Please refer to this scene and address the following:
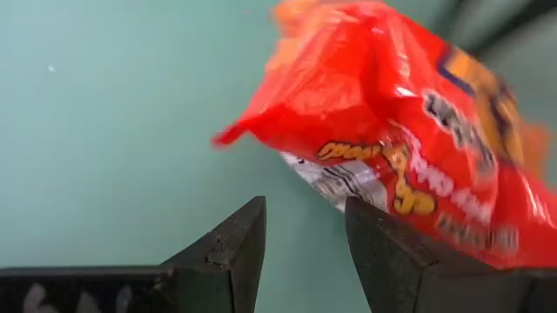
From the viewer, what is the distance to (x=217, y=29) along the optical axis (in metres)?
0.161

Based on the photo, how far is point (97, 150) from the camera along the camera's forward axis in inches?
5.46

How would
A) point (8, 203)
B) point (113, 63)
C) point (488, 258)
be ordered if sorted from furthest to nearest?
point (113, 63) → point (8, 203) → point (488, 258)

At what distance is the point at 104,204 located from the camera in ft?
0.437

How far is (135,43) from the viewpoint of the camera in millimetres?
154

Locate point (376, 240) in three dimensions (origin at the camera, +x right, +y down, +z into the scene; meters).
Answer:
(0.027, 0.023, 0.078)

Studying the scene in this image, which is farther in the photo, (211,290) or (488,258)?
(488,258)

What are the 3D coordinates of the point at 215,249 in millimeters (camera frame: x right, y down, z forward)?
(-15, 21, 65)

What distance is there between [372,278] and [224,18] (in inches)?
6.08

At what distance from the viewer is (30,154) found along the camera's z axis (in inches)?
5.32

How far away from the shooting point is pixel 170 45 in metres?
0.156

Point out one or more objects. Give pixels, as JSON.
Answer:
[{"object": "packet", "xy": [409, 130]}]

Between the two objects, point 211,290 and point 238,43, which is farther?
point 238,43

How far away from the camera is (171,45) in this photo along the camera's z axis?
156 mm

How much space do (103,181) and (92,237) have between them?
0.087 ft

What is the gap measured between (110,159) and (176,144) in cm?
3.2

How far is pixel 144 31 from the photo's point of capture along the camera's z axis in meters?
0.156
